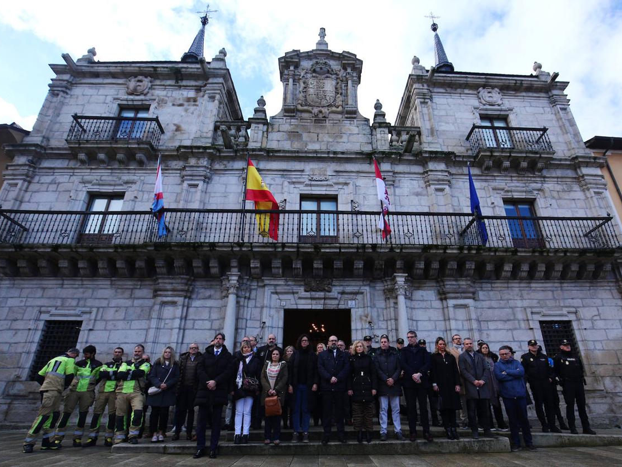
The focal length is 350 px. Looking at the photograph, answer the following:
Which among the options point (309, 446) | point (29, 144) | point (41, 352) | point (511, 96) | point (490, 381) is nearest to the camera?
point (309, 446)

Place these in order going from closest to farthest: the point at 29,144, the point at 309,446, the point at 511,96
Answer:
the point at 309,446, the point at 29,144, the point at 511,96

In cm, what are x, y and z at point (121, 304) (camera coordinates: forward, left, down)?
(960, 525, 197)

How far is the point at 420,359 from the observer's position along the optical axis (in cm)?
601

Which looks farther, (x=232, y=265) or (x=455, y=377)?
(x=232, y=265)

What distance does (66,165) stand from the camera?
11.8 metres

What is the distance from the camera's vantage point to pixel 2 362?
8973 millimetres

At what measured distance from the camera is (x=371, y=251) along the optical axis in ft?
30.6

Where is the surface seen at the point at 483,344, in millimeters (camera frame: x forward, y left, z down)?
(6861, -3390, 2173)

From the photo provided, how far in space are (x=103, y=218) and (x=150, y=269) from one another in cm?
264

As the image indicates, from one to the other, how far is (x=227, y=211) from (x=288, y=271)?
245 centimetres

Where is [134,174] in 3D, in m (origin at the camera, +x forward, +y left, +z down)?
(11.70, 5.97, -2.00)

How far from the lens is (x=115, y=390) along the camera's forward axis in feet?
21.3

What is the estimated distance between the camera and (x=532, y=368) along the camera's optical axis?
689 centimetres

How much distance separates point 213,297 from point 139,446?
449 centimetres

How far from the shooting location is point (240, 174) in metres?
11.8

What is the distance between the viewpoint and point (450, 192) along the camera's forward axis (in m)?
11.5

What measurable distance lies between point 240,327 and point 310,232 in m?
3.39

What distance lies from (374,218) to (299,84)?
21.1 ft

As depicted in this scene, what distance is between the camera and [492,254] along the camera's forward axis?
965cm

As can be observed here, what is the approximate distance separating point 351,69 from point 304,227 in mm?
7314

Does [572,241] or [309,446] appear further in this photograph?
[572,241]
